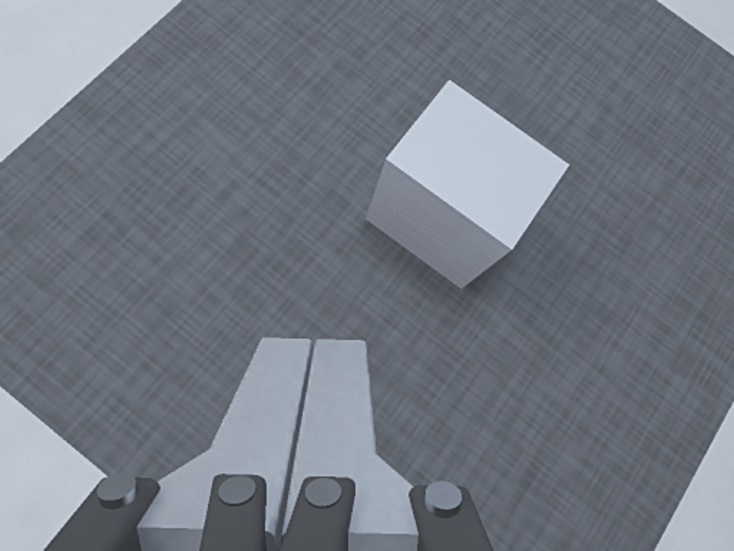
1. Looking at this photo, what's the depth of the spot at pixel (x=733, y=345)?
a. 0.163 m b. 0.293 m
b
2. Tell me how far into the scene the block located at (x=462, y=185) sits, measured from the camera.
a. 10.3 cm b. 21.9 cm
b
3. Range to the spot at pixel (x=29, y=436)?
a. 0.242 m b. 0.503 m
a
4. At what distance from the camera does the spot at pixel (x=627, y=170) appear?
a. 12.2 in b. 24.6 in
a
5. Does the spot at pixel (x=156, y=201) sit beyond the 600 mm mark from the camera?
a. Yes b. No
b
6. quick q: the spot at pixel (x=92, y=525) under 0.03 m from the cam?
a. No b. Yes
a
